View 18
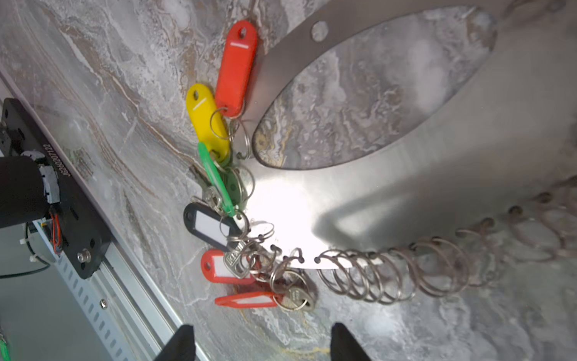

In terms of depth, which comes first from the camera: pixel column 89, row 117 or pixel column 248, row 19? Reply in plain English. Pixel column 248, row 19, I think.
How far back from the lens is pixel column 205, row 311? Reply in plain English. Maybe 7.6 in.
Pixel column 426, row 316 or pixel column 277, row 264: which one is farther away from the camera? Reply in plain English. Farther: pixel column 277, row 264
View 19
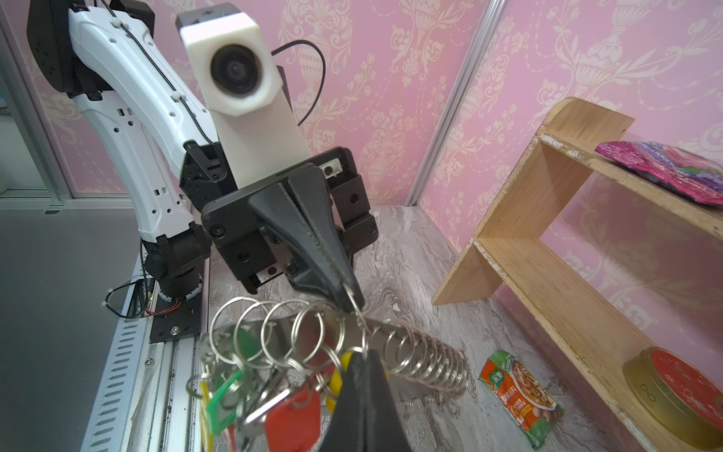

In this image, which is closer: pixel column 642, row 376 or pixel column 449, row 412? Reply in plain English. Pretty sure it's pixel column 642, row 376.
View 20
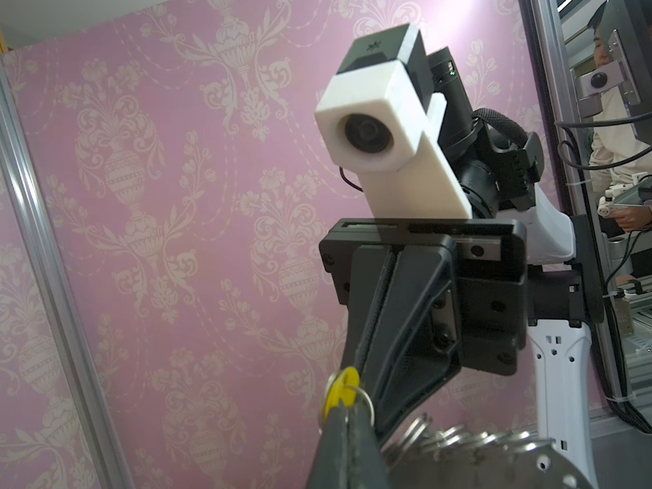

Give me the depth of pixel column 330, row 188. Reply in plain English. I'd say 25.5 in.
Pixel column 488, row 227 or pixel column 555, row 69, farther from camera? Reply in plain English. It would be pixel column 555, row 69.
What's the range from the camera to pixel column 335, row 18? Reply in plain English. Somewhere near 23.6 in.
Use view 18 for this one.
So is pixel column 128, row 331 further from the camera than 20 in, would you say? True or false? false
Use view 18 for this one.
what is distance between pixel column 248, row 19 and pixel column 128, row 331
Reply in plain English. Approximately 10.8 in.
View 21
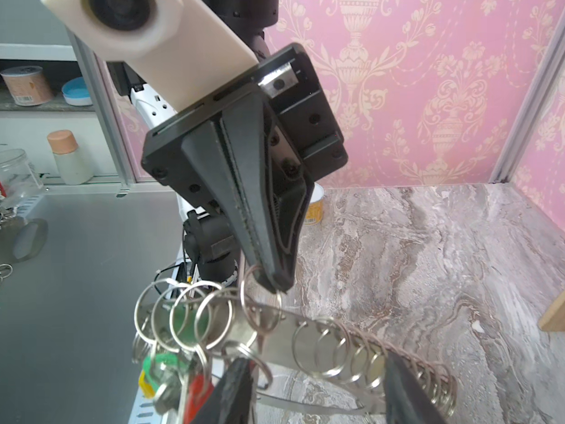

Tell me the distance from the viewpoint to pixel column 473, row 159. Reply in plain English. Roughly 32.1 in from the viewpoint.
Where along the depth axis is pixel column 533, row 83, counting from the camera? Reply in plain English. It's roughly 26.8 in from the lens.
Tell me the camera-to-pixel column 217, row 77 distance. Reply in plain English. Depth: 6.2 in.
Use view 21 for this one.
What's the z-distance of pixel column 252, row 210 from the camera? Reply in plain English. It's roughly 5.0 in from the lens.
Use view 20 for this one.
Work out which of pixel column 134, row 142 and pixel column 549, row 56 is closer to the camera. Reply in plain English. That would be pixel column 549, row 56.
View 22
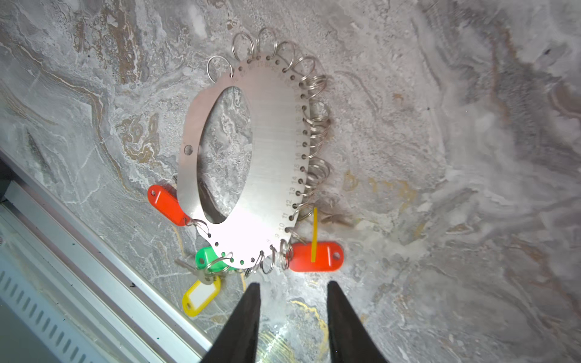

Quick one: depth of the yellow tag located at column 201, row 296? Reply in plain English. Roughly 7.4 in.
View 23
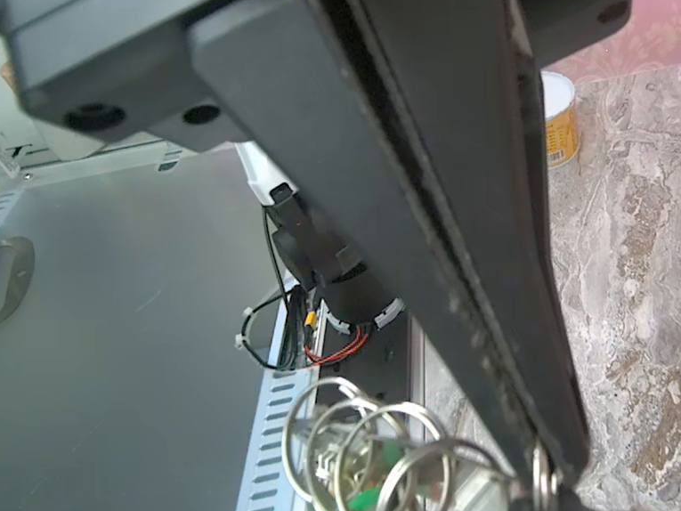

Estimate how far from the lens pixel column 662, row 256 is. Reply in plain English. Around 17.9 in.
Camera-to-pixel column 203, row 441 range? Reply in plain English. The depth is 20.4 in.
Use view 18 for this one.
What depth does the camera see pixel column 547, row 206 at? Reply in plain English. That's 4.4 in.
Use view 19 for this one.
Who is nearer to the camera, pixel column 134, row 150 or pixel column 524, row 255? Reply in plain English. Pixel column 134, row 150 is closer to the camera.
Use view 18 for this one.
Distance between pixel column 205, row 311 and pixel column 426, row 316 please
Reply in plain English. About 5.8 in apart.
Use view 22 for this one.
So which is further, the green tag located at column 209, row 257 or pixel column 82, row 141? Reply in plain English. Pixel column 82, row 141, I'd say.
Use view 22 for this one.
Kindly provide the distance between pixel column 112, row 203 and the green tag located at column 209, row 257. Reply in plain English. Just about 4.7 in.
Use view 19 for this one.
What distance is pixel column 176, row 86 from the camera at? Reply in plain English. Approximately 11.3 in.
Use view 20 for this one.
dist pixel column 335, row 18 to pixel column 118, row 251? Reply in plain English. They're about 23.4 in apart.
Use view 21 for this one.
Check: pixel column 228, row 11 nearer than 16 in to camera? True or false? true
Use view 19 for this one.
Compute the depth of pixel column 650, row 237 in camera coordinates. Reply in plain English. It's roughly 18.7 in from the lens.
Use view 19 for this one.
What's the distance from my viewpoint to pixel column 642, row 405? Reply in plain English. 12.6 in or so.
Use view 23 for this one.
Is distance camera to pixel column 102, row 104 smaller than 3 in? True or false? false
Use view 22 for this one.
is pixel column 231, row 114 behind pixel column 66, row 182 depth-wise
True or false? false
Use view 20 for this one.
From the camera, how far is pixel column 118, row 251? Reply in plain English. Depth: 28.0 in.
